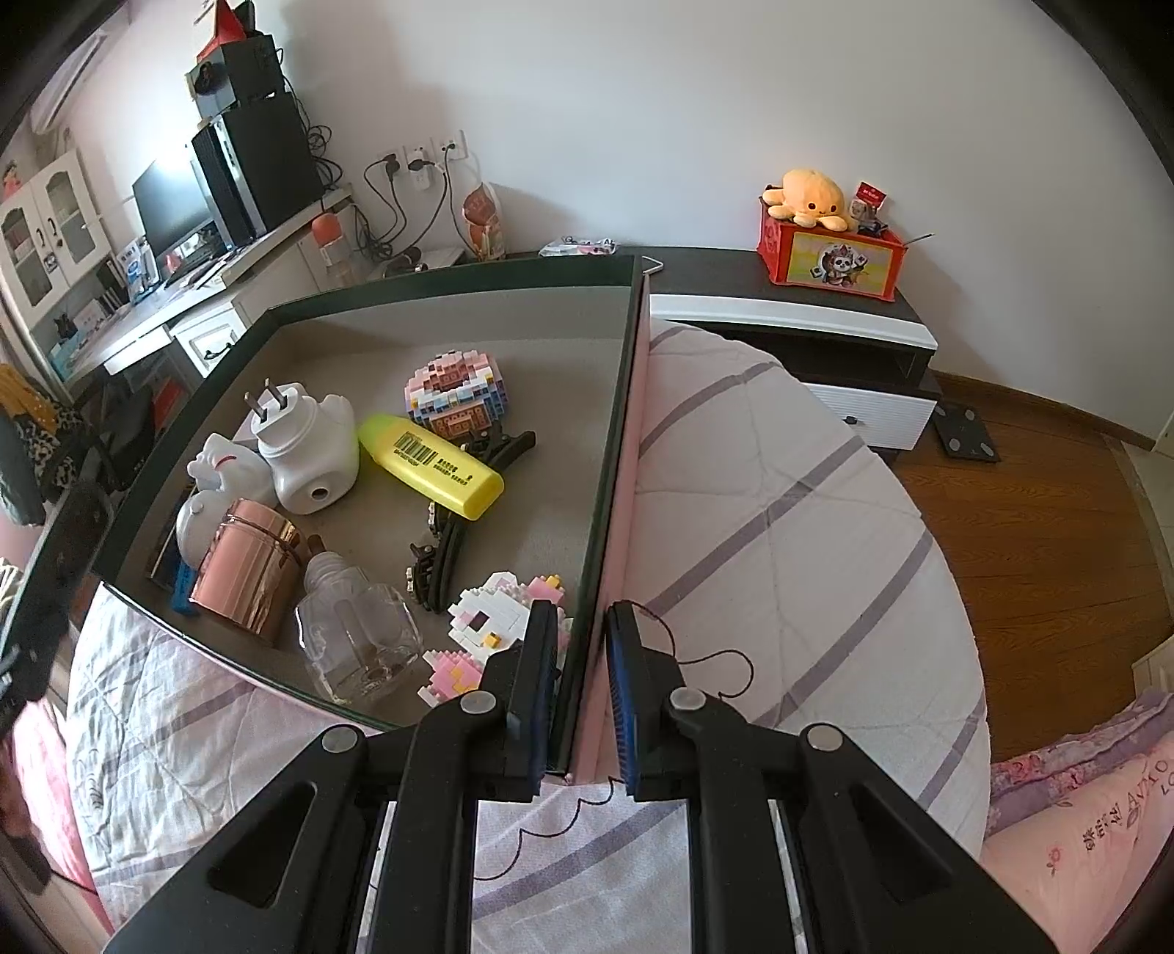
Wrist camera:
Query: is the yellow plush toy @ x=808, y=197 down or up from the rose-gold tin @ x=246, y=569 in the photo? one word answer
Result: up
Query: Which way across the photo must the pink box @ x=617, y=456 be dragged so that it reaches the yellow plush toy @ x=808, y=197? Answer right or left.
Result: right
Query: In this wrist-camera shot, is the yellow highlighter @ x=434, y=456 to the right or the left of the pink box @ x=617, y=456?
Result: left
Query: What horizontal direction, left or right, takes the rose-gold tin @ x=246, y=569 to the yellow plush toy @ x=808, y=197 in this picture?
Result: right
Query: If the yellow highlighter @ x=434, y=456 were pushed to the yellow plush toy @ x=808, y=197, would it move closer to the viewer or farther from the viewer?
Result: farther
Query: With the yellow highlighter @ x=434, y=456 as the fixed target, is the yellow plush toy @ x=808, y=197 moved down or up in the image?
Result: down
